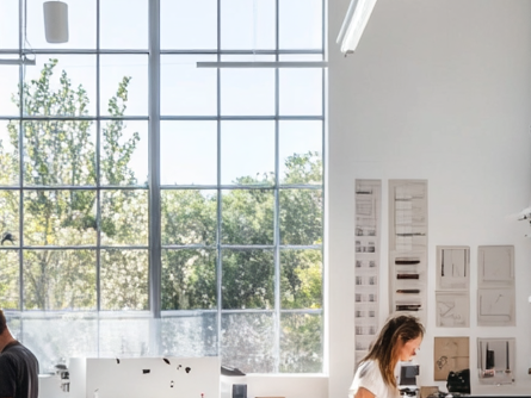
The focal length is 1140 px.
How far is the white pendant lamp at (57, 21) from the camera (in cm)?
883.6
